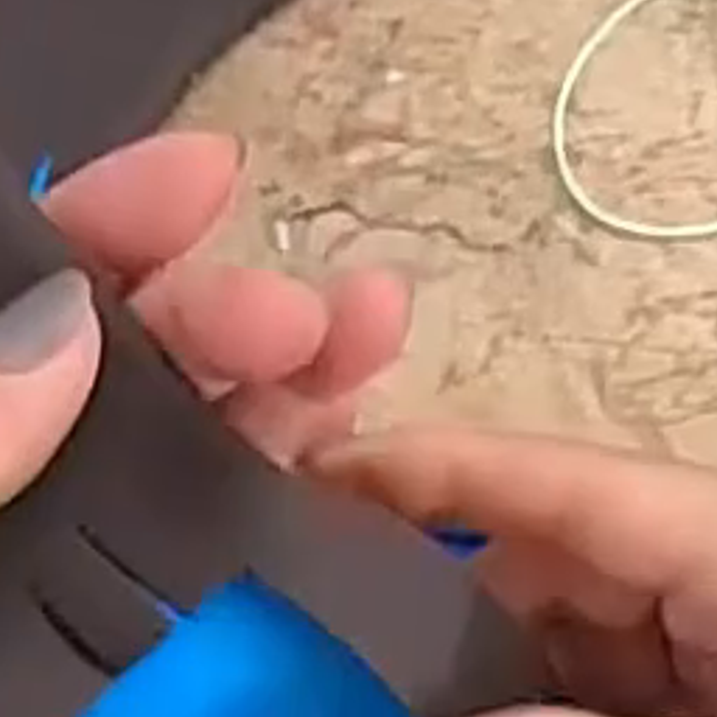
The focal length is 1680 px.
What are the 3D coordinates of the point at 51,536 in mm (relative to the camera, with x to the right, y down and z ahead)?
(-43, 25, 240)

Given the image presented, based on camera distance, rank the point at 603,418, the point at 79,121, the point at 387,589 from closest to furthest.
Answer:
the point at 387,589 → the point at 603,418 → the point at 79,121

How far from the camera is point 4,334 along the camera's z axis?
0.725ft

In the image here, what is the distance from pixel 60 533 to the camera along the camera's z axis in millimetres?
239

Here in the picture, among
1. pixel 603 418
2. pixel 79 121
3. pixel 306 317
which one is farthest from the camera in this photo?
pixel 79 121

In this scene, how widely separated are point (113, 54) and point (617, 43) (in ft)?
0.40

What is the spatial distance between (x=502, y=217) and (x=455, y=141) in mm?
24

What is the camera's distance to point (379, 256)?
1.280 feet

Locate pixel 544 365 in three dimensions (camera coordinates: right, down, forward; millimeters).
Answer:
(41, 2, 372)

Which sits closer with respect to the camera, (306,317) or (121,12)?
(306,317)

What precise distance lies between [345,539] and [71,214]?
5.9cm

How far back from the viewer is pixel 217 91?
41.0 centimetres

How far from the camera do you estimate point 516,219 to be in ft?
1.28

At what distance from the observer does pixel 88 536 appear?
23.9 centimetres

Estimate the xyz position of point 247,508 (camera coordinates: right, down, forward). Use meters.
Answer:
(-0.015, 0.021, 0.236)

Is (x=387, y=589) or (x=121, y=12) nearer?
(x=387, y=589)

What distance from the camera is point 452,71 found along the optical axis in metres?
0.41

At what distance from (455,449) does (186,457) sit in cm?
4.3

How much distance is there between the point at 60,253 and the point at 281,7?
19.9 centimetres

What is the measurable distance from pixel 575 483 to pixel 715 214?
156 mm

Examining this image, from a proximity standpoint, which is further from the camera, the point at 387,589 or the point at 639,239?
the point at 639,239

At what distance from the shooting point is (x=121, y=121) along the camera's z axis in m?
0.41

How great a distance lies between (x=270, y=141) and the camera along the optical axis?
0.40m
